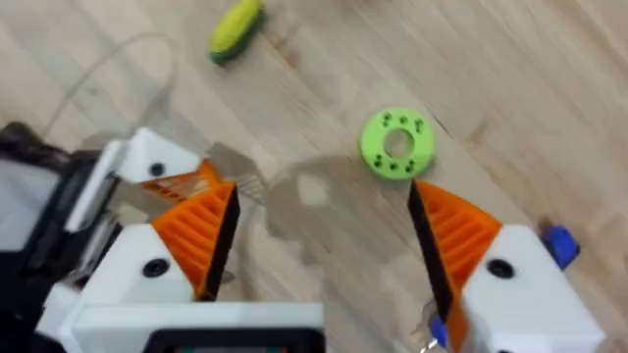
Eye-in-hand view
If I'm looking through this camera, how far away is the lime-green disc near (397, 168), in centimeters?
43.3
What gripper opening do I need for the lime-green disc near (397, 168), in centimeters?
8.8
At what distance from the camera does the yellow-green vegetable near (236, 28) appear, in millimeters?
413
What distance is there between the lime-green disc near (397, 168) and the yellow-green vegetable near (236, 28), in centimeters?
24.9
